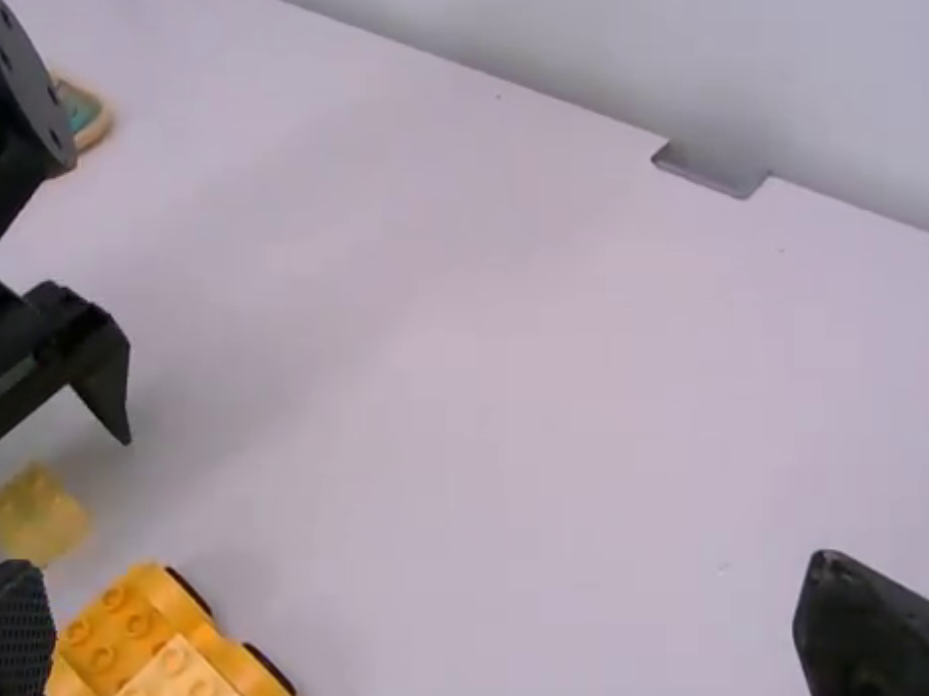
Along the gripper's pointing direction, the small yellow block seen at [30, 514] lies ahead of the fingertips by 0.186 m.
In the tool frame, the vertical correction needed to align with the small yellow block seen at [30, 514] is 0.146 m down.
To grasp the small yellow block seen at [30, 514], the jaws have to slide left.
